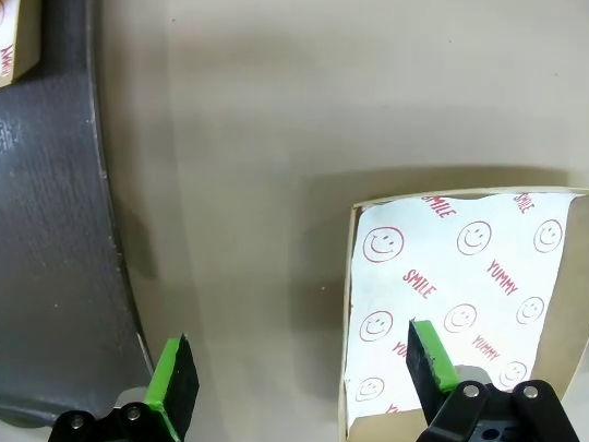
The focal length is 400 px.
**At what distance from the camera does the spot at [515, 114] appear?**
150 mm

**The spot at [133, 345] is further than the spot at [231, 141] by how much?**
29 mm

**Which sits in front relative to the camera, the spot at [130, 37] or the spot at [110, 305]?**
The spot at [130, 37]

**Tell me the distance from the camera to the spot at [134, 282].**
172 mm

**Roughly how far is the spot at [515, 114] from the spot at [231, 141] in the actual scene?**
123 mm

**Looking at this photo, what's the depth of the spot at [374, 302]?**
177 mm

